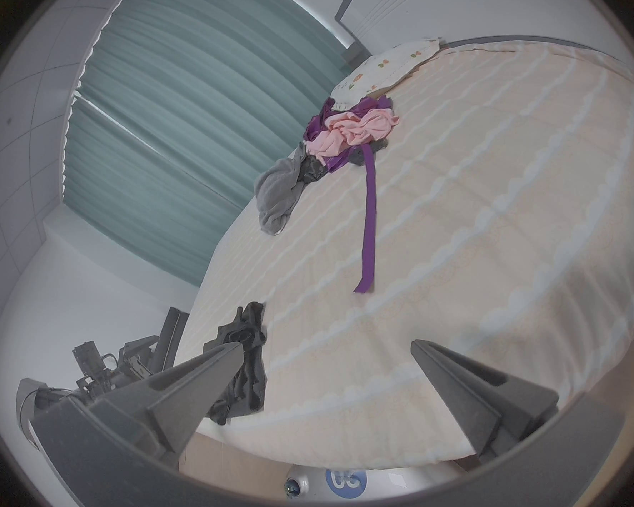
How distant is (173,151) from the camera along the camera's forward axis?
130.2 cm

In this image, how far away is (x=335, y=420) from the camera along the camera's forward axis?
14.4 centimetres

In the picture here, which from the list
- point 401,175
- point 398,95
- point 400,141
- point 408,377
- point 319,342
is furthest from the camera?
point 398,95

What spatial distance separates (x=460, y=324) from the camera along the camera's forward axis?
0.372ft

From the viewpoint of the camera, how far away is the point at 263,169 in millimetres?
1580

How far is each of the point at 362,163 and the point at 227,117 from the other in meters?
1.510

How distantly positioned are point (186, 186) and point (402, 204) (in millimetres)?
2034

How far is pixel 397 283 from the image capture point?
17.6 centimetres

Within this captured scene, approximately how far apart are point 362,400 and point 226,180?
6.257 ft

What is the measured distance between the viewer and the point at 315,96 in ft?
3.980

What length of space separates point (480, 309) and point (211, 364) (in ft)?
0.564

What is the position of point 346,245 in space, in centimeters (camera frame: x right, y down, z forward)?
(4.2, -1.2, 26.6)

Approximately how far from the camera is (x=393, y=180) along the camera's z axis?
0.258 meters

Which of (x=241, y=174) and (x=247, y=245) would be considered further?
(x=241, y=174)

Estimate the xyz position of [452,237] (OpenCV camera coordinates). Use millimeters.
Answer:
(129, -15, 151)

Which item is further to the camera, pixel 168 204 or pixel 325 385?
pixel 168 204

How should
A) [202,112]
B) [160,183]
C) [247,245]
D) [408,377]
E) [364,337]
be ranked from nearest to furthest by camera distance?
1. [408,377]
2. [364,337]
3. [247,245]
4. [202,112]
5. [160,183]

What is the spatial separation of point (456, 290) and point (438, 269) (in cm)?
2.7

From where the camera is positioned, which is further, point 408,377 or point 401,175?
point 401,175

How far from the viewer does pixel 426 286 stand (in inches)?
5.92

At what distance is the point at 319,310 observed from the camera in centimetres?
24.1

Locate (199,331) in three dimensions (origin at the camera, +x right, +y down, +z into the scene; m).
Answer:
(-0.515, 0.338, 0.693)

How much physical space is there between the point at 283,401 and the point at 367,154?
43.8cm
